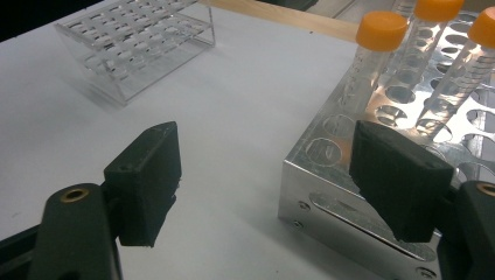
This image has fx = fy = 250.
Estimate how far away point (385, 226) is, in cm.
12.9
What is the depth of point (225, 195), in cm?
20.8
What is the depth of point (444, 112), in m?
0.153
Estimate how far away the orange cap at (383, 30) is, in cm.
11.9
